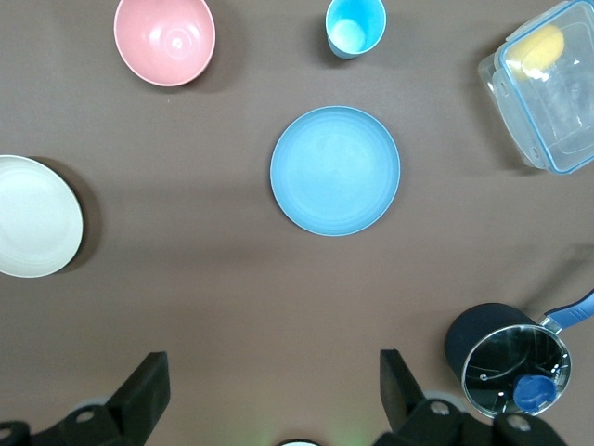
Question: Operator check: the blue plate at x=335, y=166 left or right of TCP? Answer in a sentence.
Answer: In this image, the blue plate sits on the gripper's right.

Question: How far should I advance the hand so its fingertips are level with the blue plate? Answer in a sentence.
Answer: In the gripper's forward direction, the gap from the tips to the blue plate measures 16.8 in.

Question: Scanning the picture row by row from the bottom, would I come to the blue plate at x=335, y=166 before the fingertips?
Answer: No.

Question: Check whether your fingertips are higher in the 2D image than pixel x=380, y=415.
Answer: Yes.

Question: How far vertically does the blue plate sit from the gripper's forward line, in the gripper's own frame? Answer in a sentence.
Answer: In end-effector coordinates, the vertical delta from the gripper's pointing axis to the blue plate is 4.1 in up.

